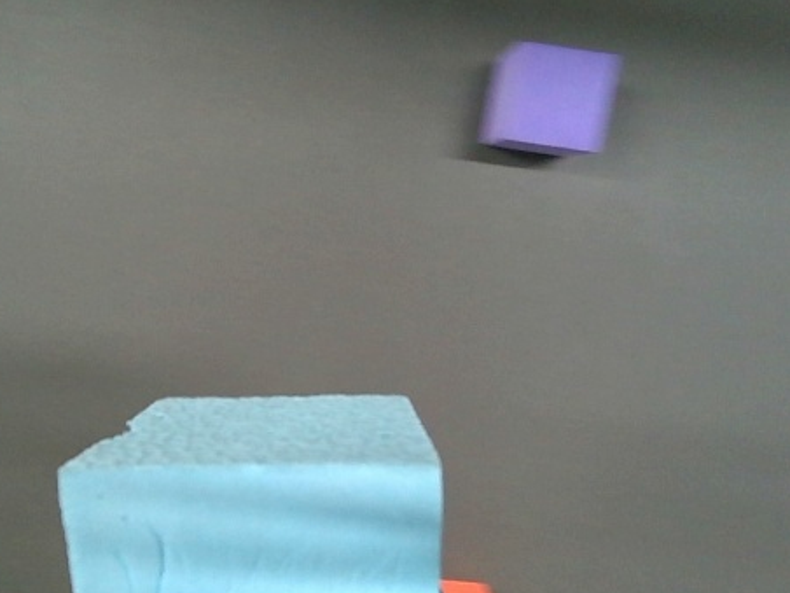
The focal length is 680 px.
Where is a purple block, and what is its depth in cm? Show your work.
Position in the image: (551, 93)
Endpoints: (542, 153), (558, 46)
Apparent size = sqrt((558 - 542)**2 + (153 - 46)**2) = 108 px
Real size ~ 6.6 cm
Distance = focal length * real size / apparent size = 680 * 6.6 / 108 = 41.6 cm
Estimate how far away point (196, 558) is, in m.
0.103
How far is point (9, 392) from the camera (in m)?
0.547
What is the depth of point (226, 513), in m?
0.101
